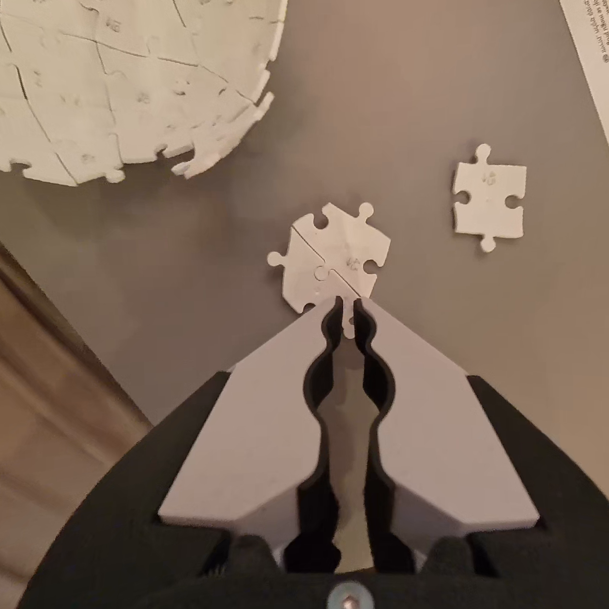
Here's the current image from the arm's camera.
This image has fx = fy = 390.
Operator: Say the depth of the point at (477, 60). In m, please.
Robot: 0.153 m
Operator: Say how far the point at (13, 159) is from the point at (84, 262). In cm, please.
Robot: 4.9 cm
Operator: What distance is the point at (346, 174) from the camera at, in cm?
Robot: 15.8 cm
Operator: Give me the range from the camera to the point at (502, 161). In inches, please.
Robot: 5.9 in
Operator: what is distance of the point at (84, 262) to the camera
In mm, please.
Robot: 168 mm
